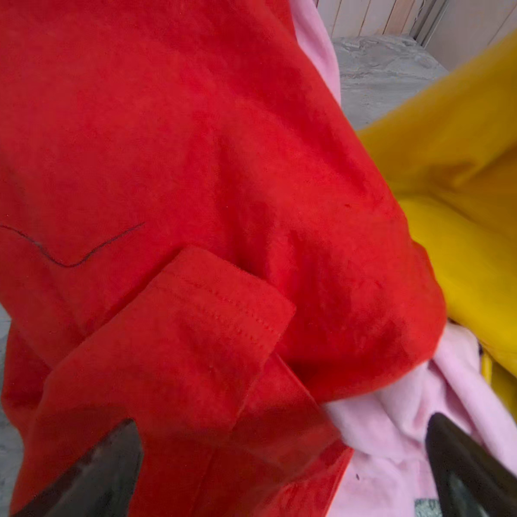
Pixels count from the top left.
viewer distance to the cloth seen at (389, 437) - 13.9 centimeters
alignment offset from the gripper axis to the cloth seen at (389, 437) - 5.2 centimeters to the right, 4.4 centimeters down
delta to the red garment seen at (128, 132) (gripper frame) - 6.3 centimeters to the left, 8.0 centimeters up, 7.1 centimeters forward
